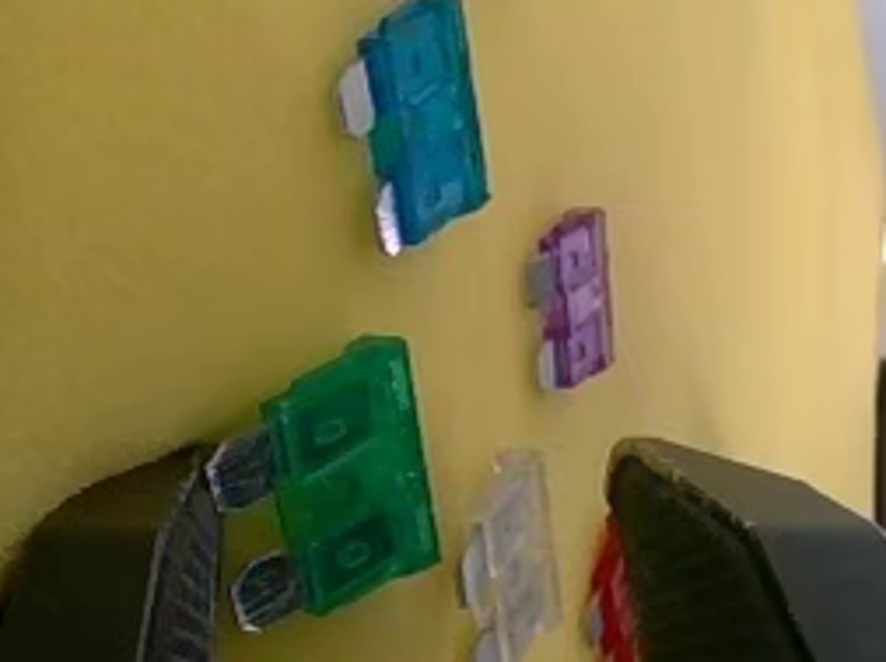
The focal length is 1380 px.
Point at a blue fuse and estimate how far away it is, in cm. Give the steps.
Pixel: (404, 99)
Endpoints: (393, 12), (430, 233)
Size in pixels = √((430 - 393)² + (233 - 12)²) = 224 px
True size ≈ 1.9 cm
Distance from the camera = focal length × true size / size in pixels = 1380 × 1.9 / 224 = 11.7 cm
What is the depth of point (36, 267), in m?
0.075
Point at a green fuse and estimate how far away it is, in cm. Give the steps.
Pixel: (334, 450)
Endpoints: (301, 378), (345, 605)
Size in pixels = √((345 - 301)² + (605 - 378)²) = 231 px
True size ≈ 1.7 cm
Distance from the camera = focal length × true size / size in pixels = 1380 × 1.7 / 231 = 10.2 cm
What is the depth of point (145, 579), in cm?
7.0
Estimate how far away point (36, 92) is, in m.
0.074
